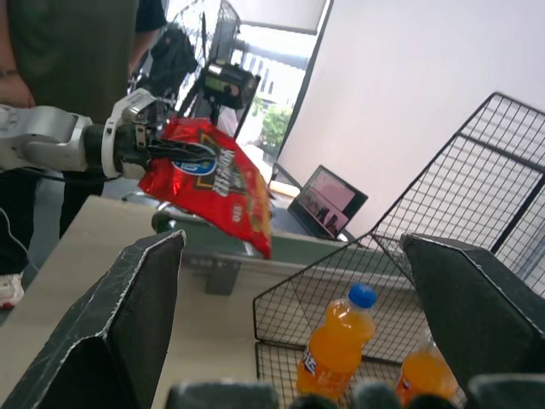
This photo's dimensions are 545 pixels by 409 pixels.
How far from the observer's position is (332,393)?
1.264 ft

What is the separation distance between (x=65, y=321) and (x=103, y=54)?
1.04 metres

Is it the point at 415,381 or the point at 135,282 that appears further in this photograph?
the point at 415,381

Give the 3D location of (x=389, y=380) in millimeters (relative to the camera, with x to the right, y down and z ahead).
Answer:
(165, 245, 464)

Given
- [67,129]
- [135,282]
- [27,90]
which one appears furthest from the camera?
[27,90]

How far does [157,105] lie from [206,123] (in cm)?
6.7

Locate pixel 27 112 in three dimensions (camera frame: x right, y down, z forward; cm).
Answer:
(-26.2, -10.0, 35.3)

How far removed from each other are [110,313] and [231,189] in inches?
13.48

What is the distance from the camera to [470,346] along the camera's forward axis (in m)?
0.07

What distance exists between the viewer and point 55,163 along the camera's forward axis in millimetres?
367

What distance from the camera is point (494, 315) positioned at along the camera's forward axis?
66 mm

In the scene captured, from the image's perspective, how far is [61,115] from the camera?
361 millimetres

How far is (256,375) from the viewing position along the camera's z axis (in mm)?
409

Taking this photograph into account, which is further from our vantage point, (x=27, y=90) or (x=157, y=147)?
(x=27, y=90)

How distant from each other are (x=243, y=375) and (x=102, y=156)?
305mm

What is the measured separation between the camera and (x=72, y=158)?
0.36m

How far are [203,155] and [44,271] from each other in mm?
267

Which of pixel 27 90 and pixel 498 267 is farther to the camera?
pixel 27 90

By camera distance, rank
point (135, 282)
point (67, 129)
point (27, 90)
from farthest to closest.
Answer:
1. point (27, 90)
2. point (67, 129)
3. point (135, 282)

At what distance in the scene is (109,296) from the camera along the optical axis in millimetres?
64

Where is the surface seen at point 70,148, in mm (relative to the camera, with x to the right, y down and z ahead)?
(-217, -61, 356)

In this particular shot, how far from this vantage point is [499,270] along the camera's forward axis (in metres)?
0.07
